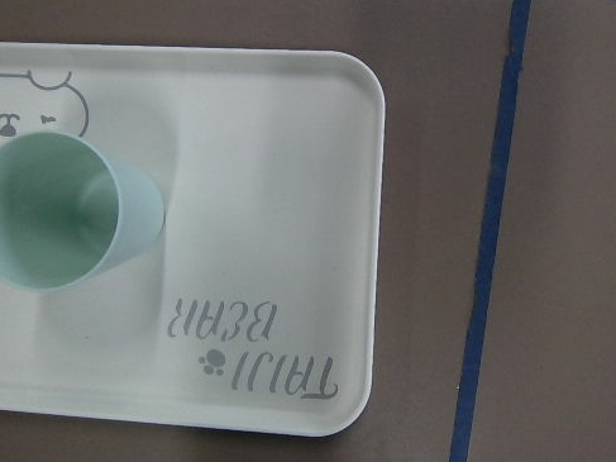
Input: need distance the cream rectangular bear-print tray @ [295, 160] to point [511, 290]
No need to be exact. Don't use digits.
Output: six inches
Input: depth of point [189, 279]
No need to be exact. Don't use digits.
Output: fourteen inches
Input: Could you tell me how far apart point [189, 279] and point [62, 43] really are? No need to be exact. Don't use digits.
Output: seven inches
